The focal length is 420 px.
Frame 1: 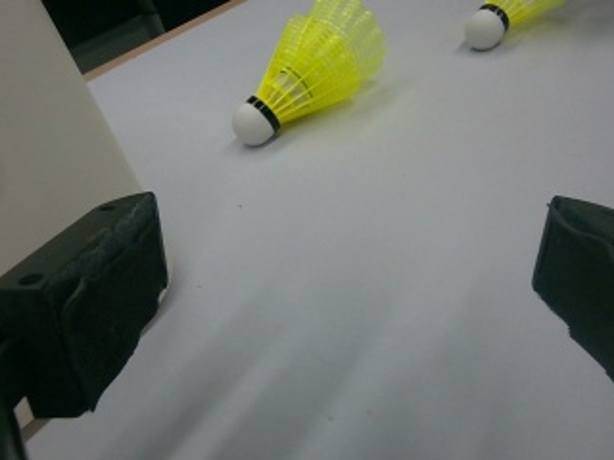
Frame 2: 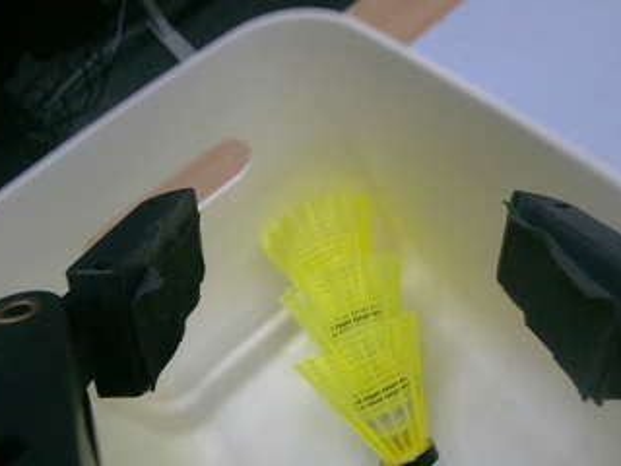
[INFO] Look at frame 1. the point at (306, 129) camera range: 27 cm
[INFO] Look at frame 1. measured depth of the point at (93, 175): 15 cm
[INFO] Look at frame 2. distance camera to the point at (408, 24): 36 cm
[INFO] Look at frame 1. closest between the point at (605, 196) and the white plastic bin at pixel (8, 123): the white plastic bin at pixel (8, 123)
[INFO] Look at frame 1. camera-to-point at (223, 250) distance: 20 cm
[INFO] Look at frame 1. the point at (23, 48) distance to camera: 12 cm
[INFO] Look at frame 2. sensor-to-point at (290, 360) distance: 24 cm
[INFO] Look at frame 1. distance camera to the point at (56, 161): 13 cm
